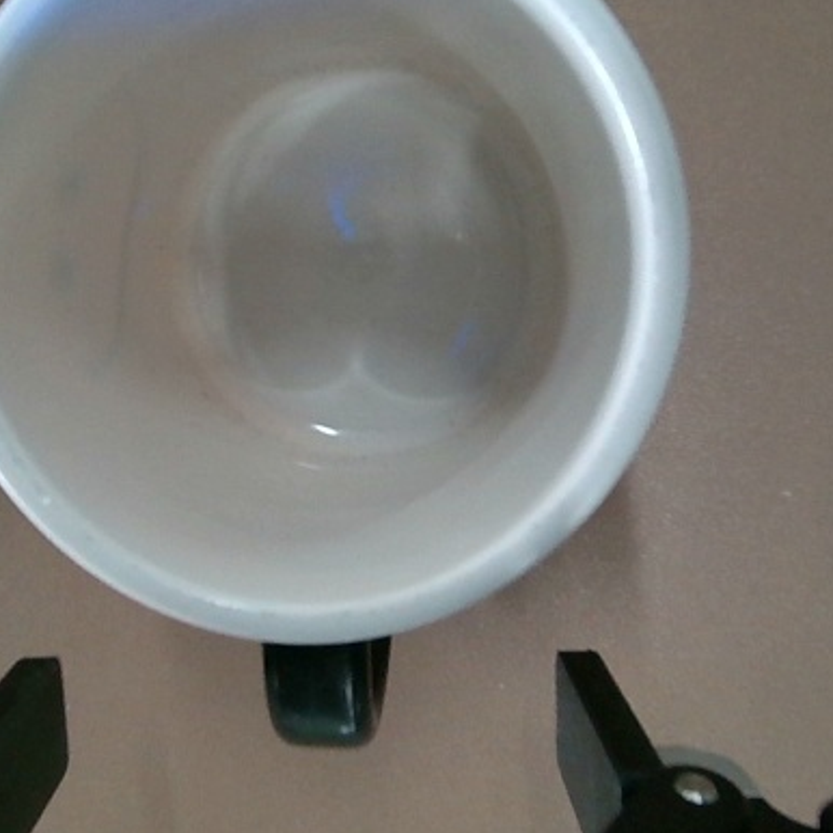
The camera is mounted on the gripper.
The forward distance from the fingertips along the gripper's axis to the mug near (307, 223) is 3.2 centimeters.
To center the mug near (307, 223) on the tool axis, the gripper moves 0.2 centimeters to the left and 8.7 centimeters up.
